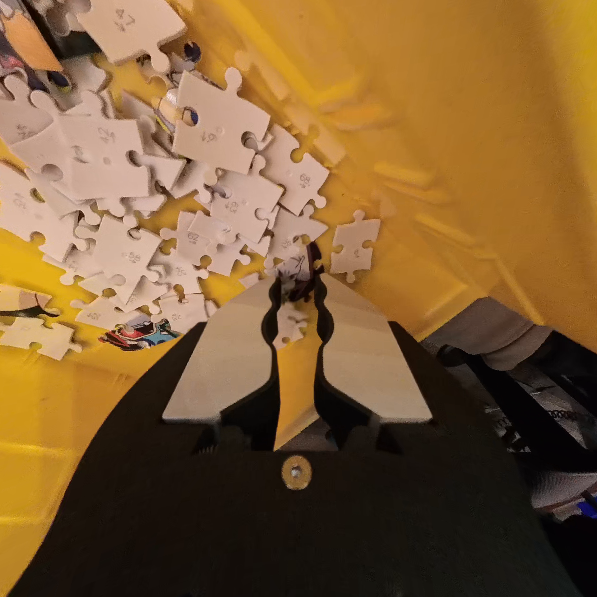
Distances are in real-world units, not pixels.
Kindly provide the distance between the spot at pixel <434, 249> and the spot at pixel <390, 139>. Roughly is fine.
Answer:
The distance separating the spot at pixel <434, 249> and the spot at pixel <390, 139> is roughly 6 centimeters.
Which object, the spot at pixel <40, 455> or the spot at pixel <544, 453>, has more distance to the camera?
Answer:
In terms of distance to the camera, between the spot at pixel <40, 455> and the spot at pixel <544, 453> the larger belongs to the spot at pixel <544, 453>.
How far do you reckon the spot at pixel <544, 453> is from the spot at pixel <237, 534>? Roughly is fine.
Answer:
The direct distance between the spot at pixel <544, 453> and the spot at pixel <237, 534> works out to 40 centimeters.
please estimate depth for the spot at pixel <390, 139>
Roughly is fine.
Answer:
In this image, the depth of the spot at pixel <390, 139> is roughly 5 centimeters.
